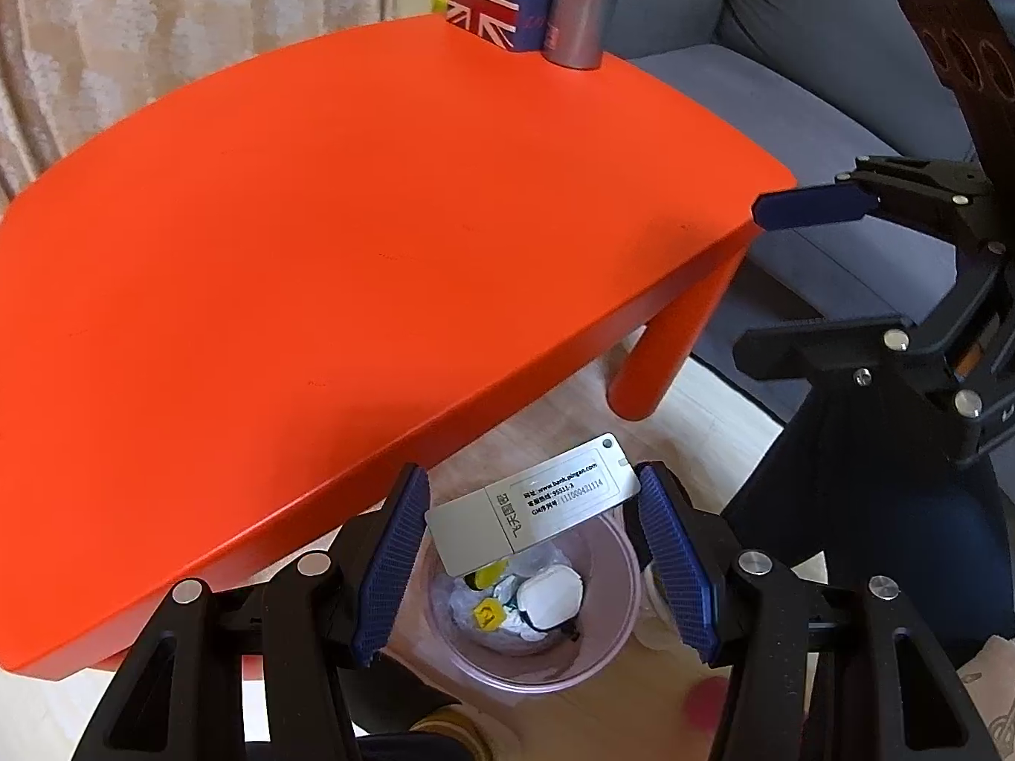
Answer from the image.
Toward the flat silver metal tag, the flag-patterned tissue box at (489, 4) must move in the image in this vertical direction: down.
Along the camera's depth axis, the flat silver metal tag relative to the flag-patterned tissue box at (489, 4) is closer.
